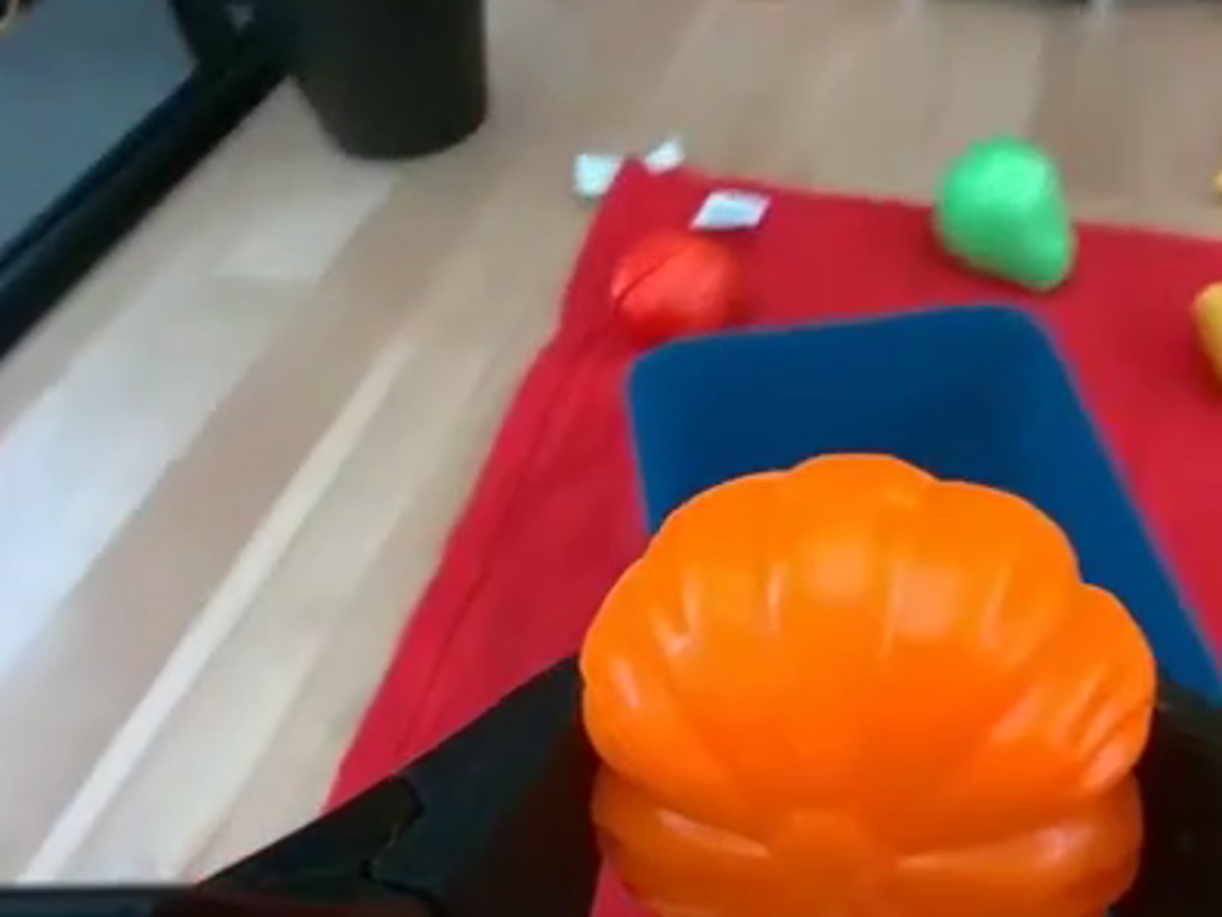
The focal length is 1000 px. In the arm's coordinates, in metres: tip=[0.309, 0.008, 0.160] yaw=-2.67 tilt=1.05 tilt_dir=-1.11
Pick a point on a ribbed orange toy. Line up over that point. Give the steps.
Ribbed orange toy: pixel (871, 733)
Going straight down, the gripper lands at: (834, 705)
Error right in the picture ≈ -0.001 m
Error up in the picture ≈ -0.019 m
Picture right, in the arm's axes = (cos(yaw), sin(yaw)) = (cos(-2.67), sin(-2.67)) = (-0.891, -0.454)
Picture up, in the arm's axes = (-sin(yaw), cos(yaw)) = (0.454, -0.891)
Move = error right × picture right + error up × picture up = -0.001 × (-0.891, -0.454) + (-0.019) × (0.454, -0.891) = (-0.008, 0.017) m
New position = tip + move = (0.309, 0.008) + (-0.008, 0.017) = (0.301, 0.025) m
Length of the move = √((-0.008)² + 0.017²) = 0.019 m
Already lined up (within 0.02 m)? 0.019 < 0.02, so yes
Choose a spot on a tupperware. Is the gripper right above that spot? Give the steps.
Tupperware: pixel (881, 409)
Going straight down, the gripper lands at: (834, 705)
Error right in the picture ≈ 0.036 m
Error up in the picture ≈ 0.184 m
Picture right, in the arm's axes = (cos(yaw), sin(yaw)) = (cos(-2.67), sin(-2.67)) = (-0.891, -0.454)
Picture up, in the arm's axes = (-sin(yaw), cos(yaw)) = (0.454, -0.891)
Move = error right × picture right + error up × picture up = 0.036 × (-0.891, -0.454) + 0.184 × (0.454, -0.891) = (0.051, -0.180) m
New position = tip + move = (0.309, 0.008) + (0.051, -0.180) = (0.360, -0.172) m
Length of the move = √(0.051² + (-0.180)²) = 0.187 m
Lined up (within 0.02 m)? 0.187 ≥ 0.02, so no
